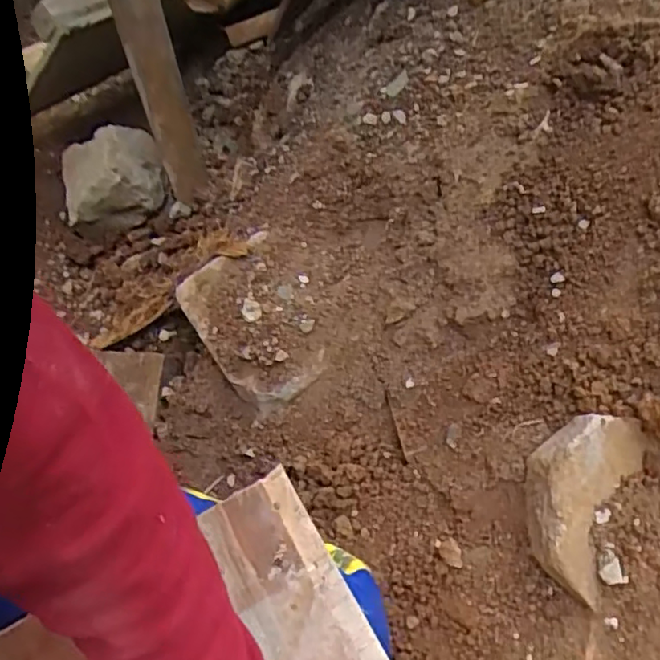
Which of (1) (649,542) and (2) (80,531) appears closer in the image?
(2) (80,531)

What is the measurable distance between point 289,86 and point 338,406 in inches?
19.71

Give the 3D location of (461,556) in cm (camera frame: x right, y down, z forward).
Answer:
(12.0, 20.6, 56.8)

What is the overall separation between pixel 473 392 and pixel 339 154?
1.135ft

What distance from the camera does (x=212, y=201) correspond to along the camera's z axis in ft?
3.093

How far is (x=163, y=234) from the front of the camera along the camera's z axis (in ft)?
3.422

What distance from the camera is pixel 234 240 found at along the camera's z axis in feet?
2.613

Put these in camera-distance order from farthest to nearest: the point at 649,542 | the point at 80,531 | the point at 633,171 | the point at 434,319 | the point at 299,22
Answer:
1. the point at 299,22
2. the point at 434,319
3. the point at 633,171
4. the point at 649,542
5. the point at 80,531

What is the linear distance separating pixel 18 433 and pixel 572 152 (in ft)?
1.811

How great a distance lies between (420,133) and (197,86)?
26.72 inches

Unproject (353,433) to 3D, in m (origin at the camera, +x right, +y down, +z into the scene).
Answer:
(0.027, 0.117, 0.703)

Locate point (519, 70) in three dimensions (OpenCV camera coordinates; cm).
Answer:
(21.1, -28.9, 69.3)

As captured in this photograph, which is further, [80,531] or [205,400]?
[205,400]

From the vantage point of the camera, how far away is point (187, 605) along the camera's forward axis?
13.80 inches

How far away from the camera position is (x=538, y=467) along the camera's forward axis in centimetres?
53.3

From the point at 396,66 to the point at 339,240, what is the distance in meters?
0.237

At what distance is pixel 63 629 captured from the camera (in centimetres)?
33.4

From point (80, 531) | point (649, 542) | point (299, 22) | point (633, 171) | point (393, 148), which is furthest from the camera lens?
point (299, 22)

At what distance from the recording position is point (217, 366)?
76.9cm

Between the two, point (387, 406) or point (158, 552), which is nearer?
point (158, 552)

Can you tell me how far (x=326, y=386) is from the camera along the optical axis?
0.727m

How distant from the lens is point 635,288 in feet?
1.834

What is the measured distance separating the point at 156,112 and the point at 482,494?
727 millimetres
